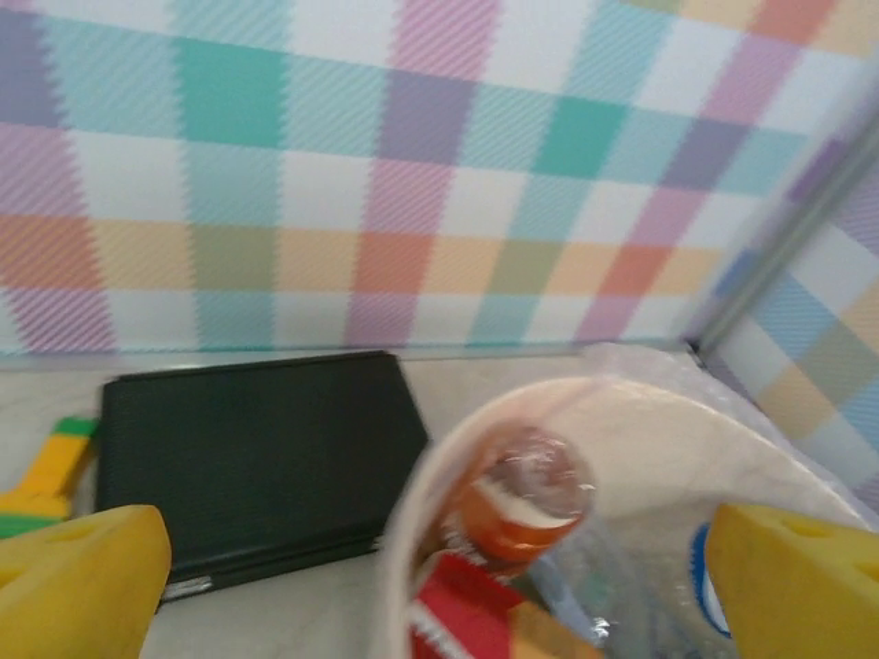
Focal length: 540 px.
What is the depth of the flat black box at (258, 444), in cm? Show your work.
True size ≈ 20.4 cm
Edges: (250, 363), (272, 576)
Size in pixels = sqrt((272 - 250)^2 + (576 - 363)^2) = 214 px
Depth = focal length * true size / size in pixels = 540 * 20.4 / 214 = 51.5 cm
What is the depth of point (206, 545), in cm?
41.6
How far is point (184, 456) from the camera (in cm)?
46.3
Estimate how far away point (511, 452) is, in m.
0.28
